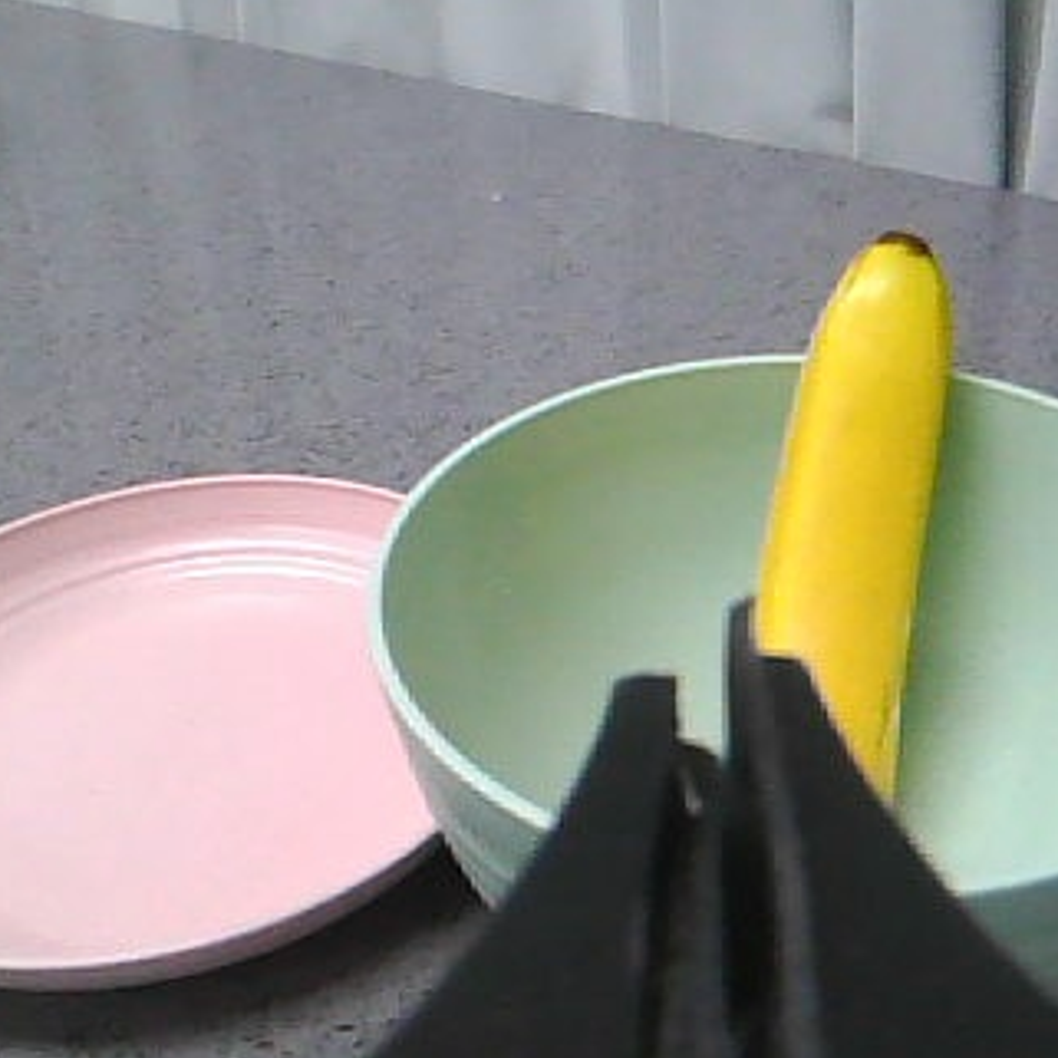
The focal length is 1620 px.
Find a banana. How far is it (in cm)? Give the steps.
Position in the image: (868, 416)
Edges: (773, 497), (926, 518)
Span in the image = √((926 − 773)² + (518 − 497)²) = 154 px
Physical span ≈ 3.8 cm
Depth = focal length × physical span ÷ span in the image = 1620 × 3.8 ÷ 154 = 40.0 cm
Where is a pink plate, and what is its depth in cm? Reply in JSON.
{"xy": [90, 756], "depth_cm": 43.9}
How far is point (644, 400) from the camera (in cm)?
43.3
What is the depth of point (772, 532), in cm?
40.3
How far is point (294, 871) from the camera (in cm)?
40.0
